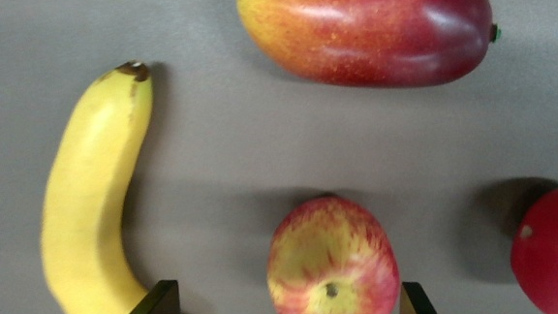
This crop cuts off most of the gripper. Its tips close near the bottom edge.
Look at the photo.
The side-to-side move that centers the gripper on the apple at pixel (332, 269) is 2 cm to the right.
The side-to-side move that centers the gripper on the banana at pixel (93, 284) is 12 cm to the left.
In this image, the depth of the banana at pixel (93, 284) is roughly 22 cm.
